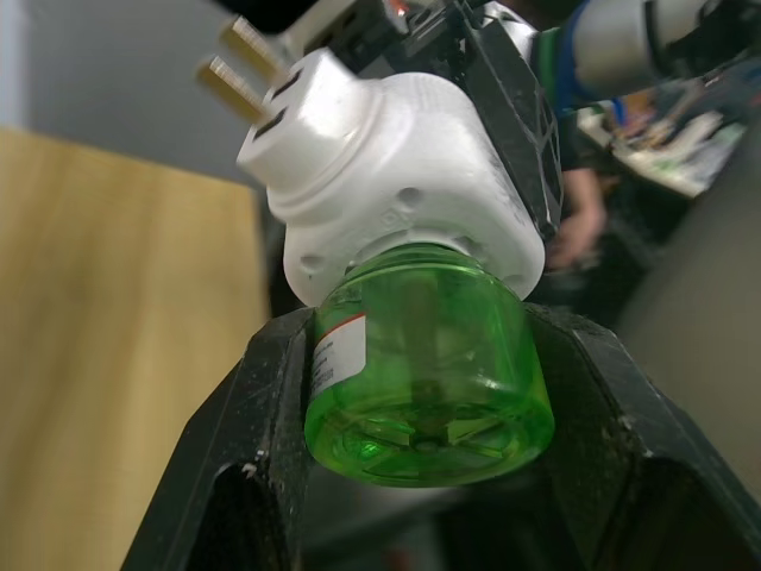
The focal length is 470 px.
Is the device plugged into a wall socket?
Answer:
No, its prongs are exposed.
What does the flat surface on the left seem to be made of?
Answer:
It seems to be made of light-coloured wood.
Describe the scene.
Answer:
Black gripper jaws hold a white plug-in device with two metal prongs and a translucent green bottle attached. A pale wooden surface is on the left. The background is blurry, with robotic equipment, part of a person's arm and some clutter at the upper right.
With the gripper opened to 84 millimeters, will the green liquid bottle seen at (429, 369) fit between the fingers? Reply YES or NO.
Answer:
YES.
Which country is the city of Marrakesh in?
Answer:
Morocco
